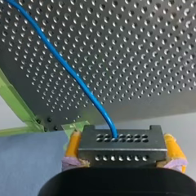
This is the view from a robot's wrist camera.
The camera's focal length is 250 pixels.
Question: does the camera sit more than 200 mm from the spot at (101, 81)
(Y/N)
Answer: Y

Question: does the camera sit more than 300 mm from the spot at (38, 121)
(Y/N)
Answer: Y

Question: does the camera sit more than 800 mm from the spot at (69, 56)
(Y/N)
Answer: N

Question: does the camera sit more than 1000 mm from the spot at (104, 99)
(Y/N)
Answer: N

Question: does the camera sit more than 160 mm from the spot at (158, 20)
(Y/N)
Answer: Y

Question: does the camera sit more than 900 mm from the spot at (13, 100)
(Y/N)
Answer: N

